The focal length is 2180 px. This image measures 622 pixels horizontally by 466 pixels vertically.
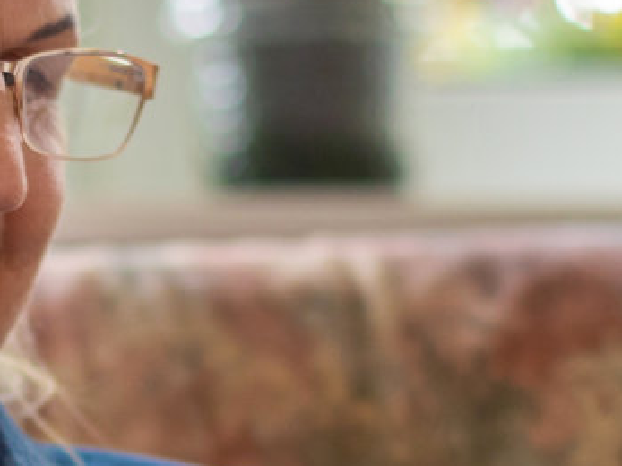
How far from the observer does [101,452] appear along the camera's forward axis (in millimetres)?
1179

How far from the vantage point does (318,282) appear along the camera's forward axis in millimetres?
1408

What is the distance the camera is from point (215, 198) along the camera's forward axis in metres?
1.98

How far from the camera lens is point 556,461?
136 centimetres

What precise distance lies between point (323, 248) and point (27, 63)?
509mm

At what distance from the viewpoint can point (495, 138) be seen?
2.49 meters

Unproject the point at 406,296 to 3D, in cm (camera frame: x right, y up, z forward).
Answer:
(6, -4, 140)

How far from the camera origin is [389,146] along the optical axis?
2.15 metres

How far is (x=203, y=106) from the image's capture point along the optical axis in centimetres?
217

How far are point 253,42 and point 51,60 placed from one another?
1107mm

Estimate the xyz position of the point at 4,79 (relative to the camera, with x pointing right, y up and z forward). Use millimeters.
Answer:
(-137, 68, 963)

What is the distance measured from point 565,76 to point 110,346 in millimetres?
1270

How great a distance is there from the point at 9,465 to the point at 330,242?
48cm

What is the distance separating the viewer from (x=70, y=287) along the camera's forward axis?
1.37 m

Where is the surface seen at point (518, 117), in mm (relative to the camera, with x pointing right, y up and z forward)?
(231, 129, 2495)

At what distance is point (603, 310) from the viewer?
1408mm
